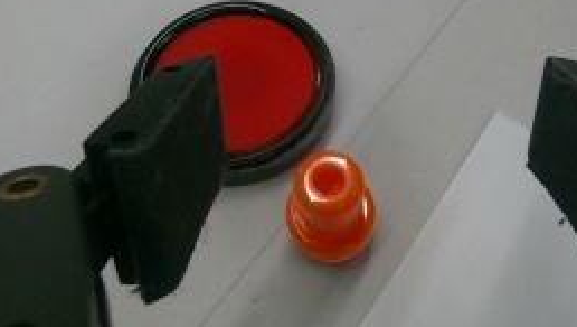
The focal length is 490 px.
- The small orange plastic stamp near [329, 204] — depth?
- Looks like 119 millimeters.
- How far off is point [48, 148] from whoever took this picture?
- Roughly 173 millimeters.
- Is point [309, 131] farther from the camera than point [1, 86], or is it the other way around?
- Point [1, 86] is the farther one.
- Could you work out the distance between the small orange plastic stamp near [329, 204] and point [461, 171]?
- I'd say 60 millimeters.
- How far away from the viewer does point [334, 36] sit?
- It's 183 millimeters away.
